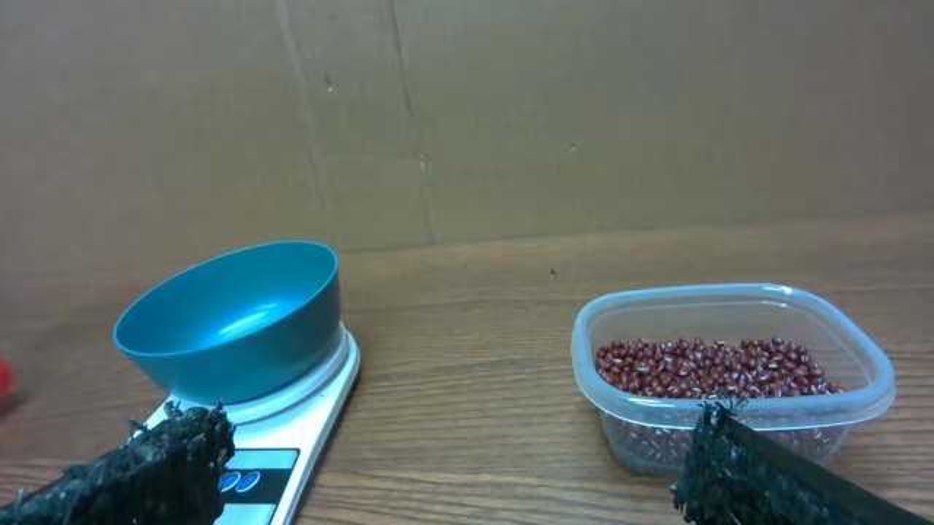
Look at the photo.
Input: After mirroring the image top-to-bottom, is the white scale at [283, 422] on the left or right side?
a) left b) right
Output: a)
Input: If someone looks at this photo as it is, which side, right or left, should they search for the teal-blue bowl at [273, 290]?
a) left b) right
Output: a)
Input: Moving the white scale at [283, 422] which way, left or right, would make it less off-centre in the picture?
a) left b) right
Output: b)
